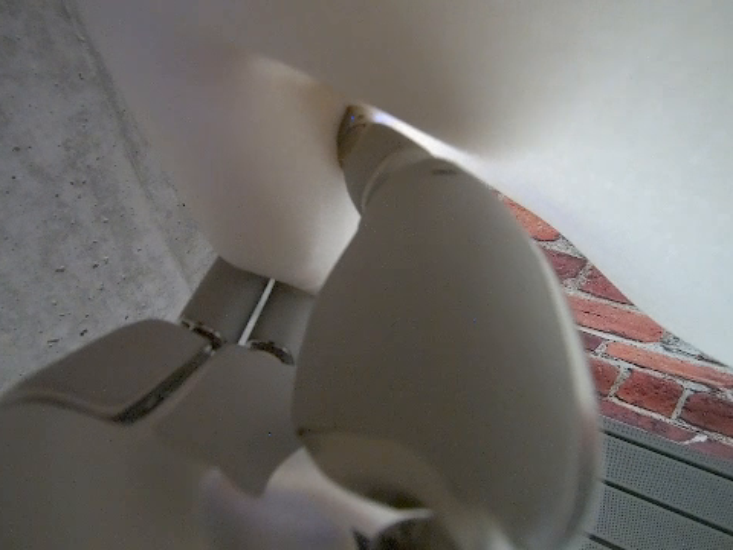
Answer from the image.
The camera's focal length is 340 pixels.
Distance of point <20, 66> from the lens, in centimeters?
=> Estimated at 34 cm.
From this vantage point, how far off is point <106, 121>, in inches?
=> The depth is 17 in.
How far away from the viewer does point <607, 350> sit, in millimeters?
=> It's roughly 595 mm from the lens.
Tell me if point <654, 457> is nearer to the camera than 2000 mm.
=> Yes.
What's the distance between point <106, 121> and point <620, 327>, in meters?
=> They're about 0.79 m apart.
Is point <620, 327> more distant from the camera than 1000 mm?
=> No.
